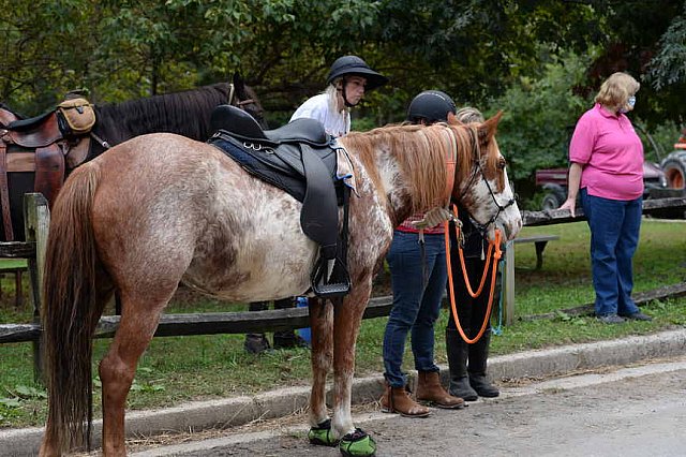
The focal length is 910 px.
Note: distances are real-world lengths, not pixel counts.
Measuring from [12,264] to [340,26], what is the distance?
4.17 m

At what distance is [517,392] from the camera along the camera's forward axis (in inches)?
250

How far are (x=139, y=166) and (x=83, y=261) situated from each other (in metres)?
0.49

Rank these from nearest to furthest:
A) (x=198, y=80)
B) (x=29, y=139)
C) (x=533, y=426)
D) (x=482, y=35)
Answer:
(x=533, y=426)
(x=29, y=139)
(x=482, y=35)
(x=198, y=80)

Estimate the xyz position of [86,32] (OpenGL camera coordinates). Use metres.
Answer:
(-2.91, 2.22, -10.34)

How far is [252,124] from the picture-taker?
462 cm

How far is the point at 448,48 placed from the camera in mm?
9453

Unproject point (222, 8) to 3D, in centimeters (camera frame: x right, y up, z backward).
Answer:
(-107, 195, -806)

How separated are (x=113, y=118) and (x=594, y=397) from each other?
4026 millimetres

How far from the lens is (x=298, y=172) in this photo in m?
4.54

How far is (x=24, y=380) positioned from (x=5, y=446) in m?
1.19

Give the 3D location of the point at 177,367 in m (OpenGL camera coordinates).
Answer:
(-1.15, -0.96, -6.31)

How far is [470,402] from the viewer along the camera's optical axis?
6102mm

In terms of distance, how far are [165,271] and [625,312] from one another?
5254 mm

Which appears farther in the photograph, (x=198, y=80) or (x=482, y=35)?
(x=198, y=80)

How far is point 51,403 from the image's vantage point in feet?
13.6

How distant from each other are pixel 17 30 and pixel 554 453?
26.2 feet

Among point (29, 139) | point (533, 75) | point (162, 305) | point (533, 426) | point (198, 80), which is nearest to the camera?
point (162, 305)

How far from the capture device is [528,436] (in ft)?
17.2

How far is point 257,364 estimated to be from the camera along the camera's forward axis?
6.39m

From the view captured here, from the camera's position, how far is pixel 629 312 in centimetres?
810

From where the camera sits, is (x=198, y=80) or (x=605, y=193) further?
(x=198, y=80)

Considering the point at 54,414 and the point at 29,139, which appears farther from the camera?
the point at 29,139
